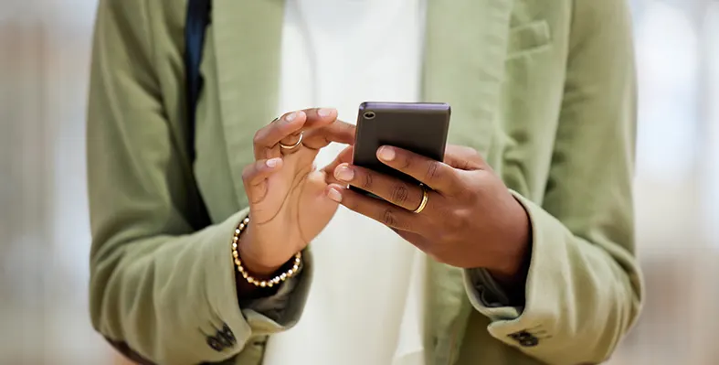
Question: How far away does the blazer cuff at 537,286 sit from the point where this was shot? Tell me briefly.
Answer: Depth: 102cm.

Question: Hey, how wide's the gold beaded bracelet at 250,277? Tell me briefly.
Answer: 6cm wide.

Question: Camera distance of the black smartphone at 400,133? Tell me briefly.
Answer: 92cm from the camera.

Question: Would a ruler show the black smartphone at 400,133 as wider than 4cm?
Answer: Yes

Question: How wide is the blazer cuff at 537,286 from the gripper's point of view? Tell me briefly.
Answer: About 12cm, judging by the image.

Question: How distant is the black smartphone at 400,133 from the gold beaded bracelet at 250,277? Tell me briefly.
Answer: Just about 21cm.

